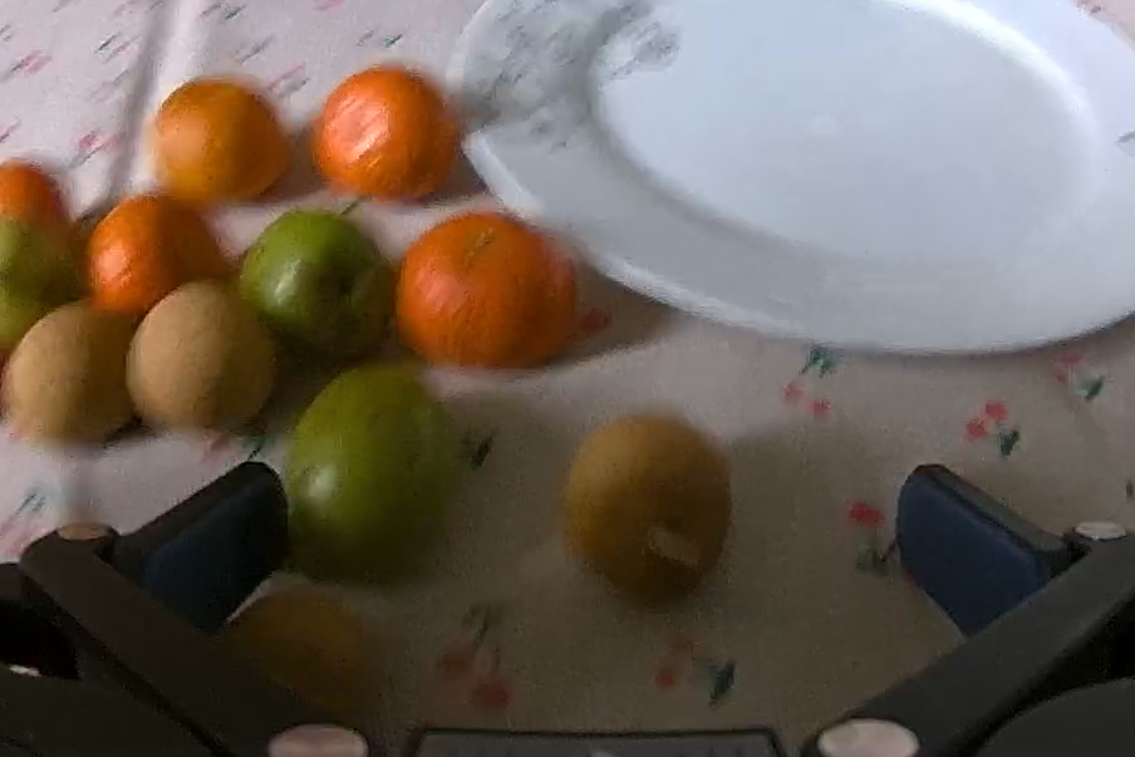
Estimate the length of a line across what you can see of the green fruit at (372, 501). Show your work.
Real span ≈ 3.6 cm
Edge pixels: (372, 365), (372, 580)
Span in pixels = 580 - 365 = 215 px
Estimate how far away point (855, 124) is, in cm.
23.9
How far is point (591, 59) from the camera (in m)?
0.257
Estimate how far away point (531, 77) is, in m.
0.242
